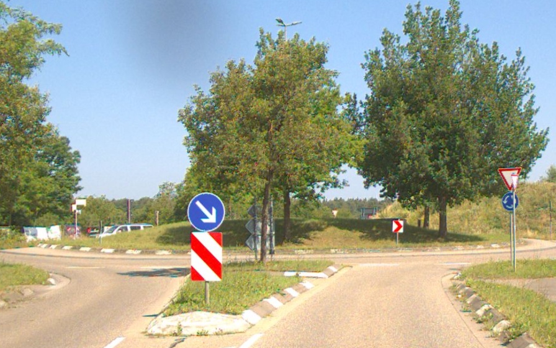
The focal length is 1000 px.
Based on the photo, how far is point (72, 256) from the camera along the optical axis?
44.4 m

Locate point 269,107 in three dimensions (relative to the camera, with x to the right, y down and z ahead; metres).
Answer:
(-0.23, -1.77, 28.58)

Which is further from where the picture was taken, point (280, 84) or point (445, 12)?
point (445, 12)

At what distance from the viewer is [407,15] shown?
169 feet

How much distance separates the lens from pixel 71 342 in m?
13.7

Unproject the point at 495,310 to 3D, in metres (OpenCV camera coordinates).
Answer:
(3.60, 2.15, 16.30)

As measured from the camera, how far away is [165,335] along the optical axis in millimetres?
13937

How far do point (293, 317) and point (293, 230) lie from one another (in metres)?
31.4

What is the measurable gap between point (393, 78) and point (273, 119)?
2118 cm

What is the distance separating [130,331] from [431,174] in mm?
32941

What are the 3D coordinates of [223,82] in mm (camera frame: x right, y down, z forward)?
(-1588, -2578, 29993)

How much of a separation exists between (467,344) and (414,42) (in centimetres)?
3839

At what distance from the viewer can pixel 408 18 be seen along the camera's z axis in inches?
2013

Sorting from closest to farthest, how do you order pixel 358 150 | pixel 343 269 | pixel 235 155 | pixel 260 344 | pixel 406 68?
pixel 260 344 → pixel 235 155 → pixel 343 269 → pixel 358 150 → pixel 406 68

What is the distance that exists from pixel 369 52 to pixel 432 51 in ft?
11.4

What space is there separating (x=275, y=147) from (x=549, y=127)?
23.2 m

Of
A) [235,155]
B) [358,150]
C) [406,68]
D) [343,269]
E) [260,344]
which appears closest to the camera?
[260,344]

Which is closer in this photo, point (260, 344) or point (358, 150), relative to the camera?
point (260, 344)

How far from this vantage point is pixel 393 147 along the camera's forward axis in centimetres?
4883

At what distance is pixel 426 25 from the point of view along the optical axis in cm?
5103

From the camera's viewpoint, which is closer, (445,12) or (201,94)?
(201,94)

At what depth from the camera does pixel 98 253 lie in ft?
149

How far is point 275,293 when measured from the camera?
20060 mm
